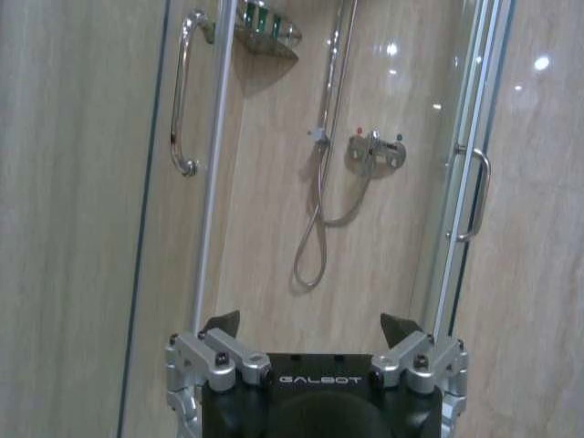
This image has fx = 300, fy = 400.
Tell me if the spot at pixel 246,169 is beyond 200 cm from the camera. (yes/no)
No.
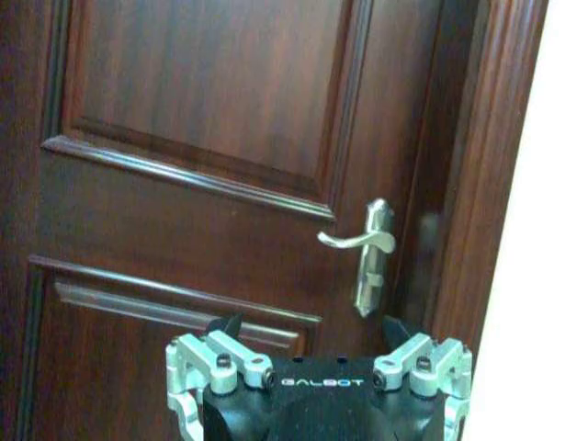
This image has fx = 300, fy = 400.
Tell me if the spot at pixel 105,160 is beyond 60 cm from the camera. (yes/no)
No.
